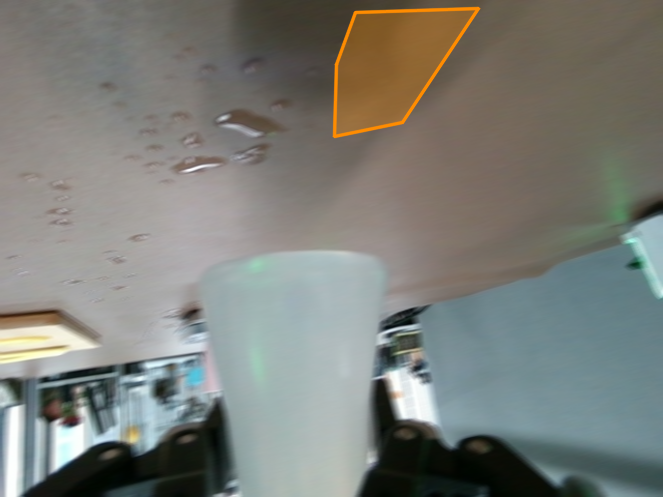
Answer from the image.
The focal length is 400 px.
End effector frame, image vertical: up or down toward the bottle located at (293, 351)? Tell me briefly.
I'd say up.
